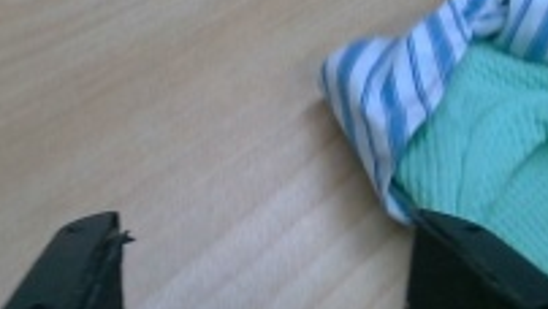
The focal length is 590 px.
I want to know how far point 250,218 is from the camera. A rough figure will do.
6 inches.

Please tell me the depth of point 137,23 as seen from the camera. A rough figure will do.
7 inches.

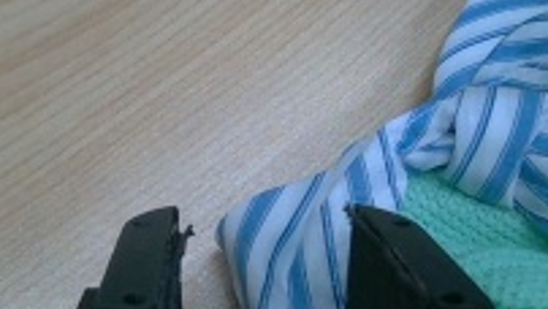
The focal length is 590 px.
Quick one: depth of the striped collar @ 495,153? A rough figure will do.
5 inches.

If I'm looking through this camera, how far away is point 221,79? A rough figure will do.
6 inches.

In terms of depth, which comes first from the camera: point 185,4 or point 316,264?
Point 316,264.

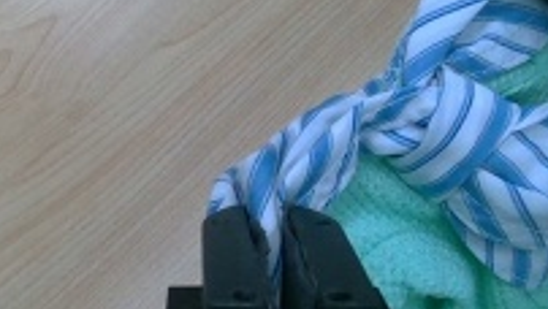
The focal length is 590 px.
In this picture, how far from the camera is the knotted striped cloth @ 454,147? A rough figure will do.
4 inches.

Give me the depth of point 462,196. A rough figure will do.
4 inches.

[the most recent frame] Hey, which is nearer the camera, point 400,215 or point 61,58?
Point 400,215.

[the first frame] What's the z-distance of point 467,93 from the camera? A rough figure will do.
7 inches.

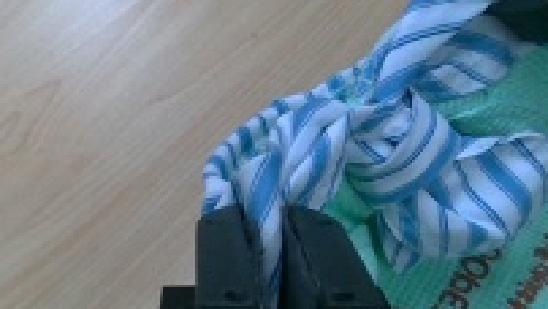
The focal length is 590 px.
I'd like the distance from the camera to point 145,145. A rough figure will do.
10 inches.

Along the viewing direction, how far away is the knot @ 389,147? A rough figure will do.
5 inches.

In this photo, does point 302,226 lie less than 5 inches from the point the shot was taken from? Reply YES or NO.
YES.

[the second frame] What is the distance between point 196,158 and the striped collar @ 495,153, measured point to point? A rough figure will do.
3 inches.

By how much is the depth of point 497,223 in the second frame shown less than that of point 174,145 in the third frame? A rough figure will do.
3 inches.

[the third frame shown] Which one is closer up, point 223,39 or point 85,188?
Point 85,188.

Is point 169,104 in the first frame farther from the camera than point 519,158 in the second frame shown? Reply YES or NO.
YES.

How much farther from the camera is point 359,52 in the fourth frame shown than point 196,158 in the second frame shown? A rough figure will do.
5 inches.

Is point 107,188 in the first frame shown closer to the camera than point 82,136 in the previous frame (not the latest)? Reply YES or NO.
YES.

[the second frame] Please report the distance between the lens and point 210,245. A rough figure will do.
5 inches.

